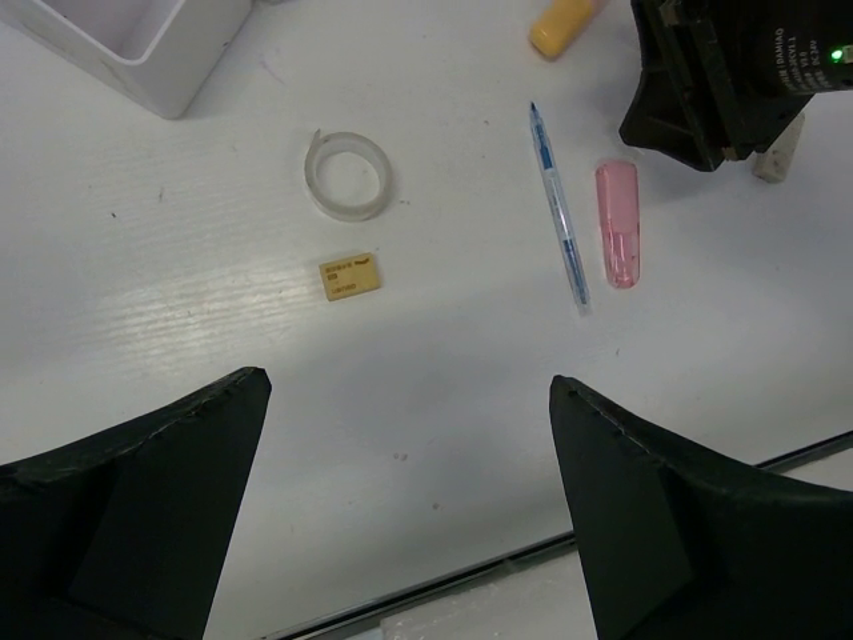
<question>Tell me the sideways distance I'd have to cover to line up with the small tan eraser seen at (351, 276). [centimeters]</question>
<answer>left by 4.0 cm</answer>
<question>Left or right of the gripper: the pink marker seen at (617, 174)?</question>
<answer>right</answer>
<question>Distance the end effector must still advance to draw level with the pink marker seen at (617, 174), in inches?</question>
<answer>~8.7 in</answer>
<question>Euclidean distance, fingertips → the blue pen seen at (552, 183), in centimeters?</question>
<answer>~24.5 cm</answer>
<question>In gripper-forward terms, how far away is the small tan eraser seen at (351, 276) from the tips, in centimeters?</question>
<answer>~13.9 cm</answer>
